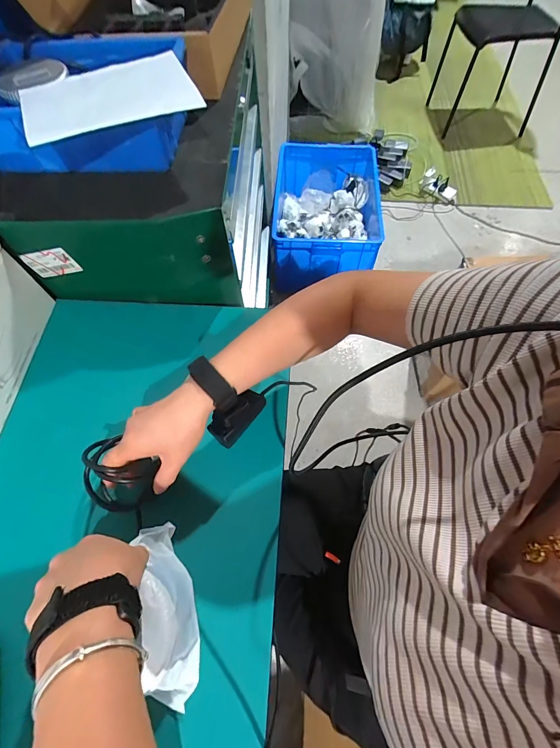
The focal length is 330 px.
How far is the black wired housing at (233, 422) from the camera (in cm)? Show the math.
Endpoints: (261, 394), (219, 444)
Real span ≈ 7.4 cm
Span in the image = √((261 − 219)² + (444 − 394)²) = 65 px
Depth = focal length × real span ÷ span in the image = 330 × 7.4 ÷ 65 = 37.6 cm
